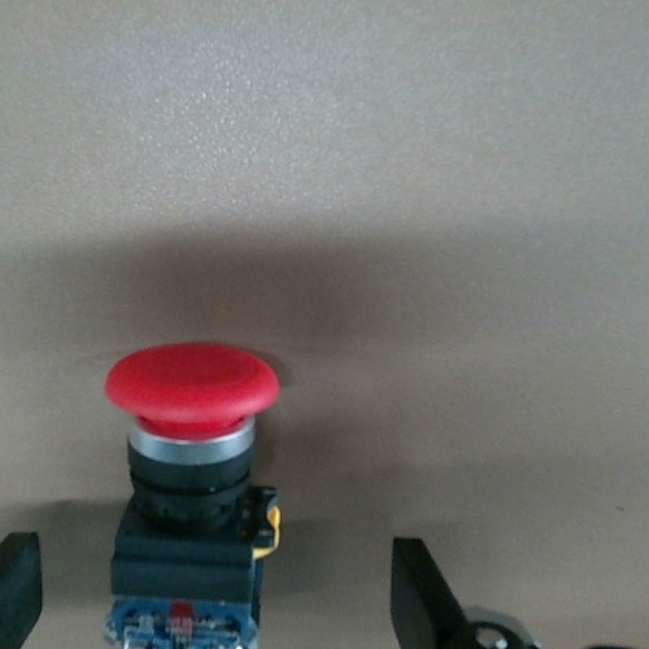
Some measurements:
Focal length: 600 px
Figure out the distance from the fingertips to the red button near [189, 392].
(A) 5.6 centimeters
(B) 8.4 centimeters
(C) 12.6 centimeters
(A)
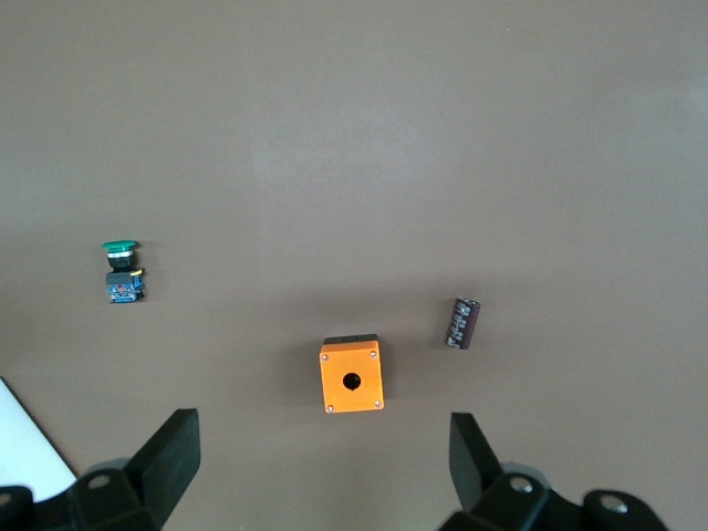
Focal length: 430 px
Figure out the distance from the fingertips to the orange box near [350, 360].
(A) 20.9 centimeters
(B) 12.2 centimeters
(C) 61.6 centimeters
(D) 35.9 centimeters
(D)
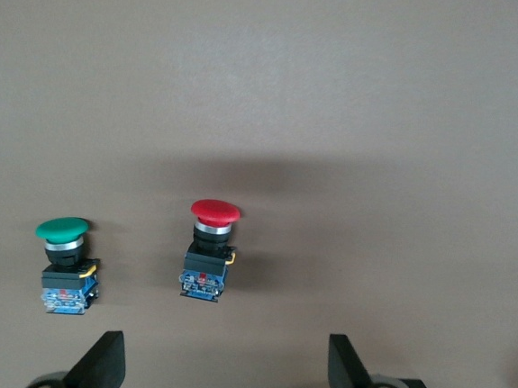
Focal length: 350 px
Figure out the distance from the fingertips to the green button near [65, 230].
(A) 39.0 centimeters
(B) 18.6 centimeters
(B)
